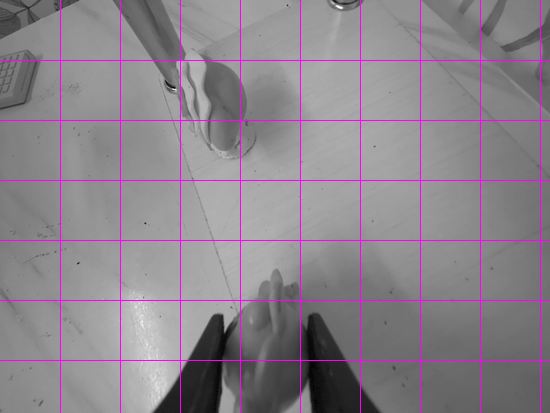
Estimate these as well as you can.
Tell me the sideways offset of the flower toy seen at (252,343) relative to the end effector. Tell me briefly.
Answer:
Roughly 4 millimeters to the left for the flower toy seen at (252,343).
